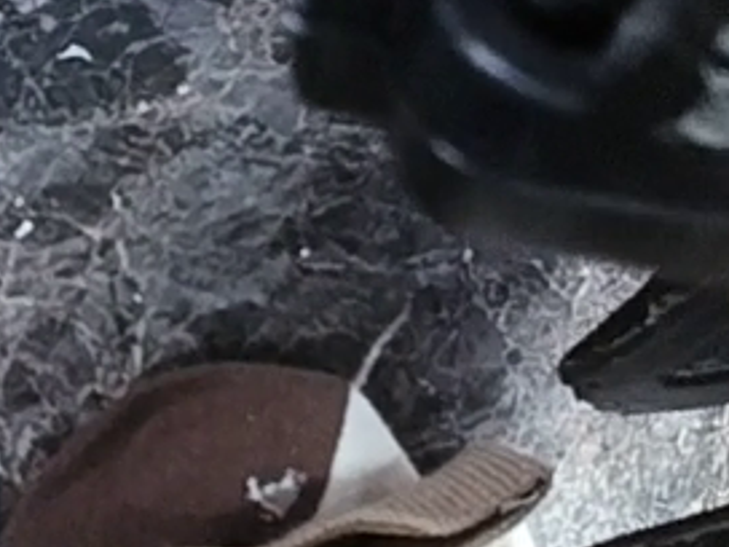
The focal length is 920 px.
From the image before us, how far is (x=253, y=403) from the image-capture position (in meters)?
0.143

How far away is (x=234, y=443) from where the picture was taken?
0.137 metres

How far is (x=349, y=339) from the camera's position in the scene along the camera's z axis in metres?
0.167

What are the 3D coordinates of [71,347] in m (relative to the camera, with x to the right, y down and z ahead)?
(-0.049, 0.013, 0.150)

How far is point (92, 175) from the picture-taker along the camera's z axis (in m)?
0.158

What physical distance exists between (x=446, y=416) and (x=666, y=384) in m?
0.051

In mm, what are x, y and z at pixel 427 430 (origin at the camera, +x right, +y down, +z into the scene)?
(12, 29, 168)

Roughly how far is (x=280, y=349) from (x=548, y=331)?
0.180ft

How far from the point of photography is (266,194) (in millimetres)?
168

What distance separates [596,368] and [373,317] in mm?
53

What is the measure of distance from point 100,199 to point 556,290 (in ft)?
0.298

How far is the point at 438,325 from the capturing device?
17.4 centimetres

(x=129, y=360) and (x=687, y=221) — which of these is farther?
(x=129, y=360)

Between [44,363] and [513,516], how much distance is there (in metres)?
0.081

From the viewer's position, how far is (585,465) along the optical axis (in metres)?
0.177

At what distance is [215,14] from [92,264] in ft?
0.183

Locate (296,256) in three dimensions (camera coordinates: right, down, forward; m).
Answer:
(-0.012, -0.003, 0.167)

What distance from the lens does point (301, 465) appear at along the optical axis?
13.9 centimetres

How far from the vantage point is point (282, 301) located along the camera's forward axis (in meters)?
0.164
